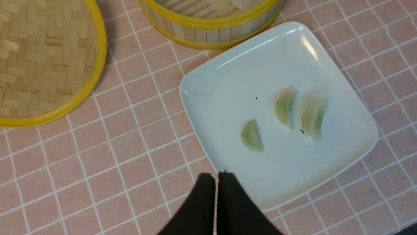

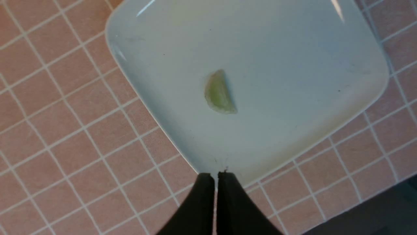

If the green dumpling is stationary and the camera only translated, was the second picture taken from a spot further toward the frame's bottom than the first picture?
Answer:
yes
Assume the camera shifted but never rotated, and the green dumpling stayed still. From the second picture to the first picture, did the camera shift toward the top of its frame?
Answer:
yes
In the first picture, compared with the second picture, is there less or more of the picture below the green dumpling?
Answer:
less
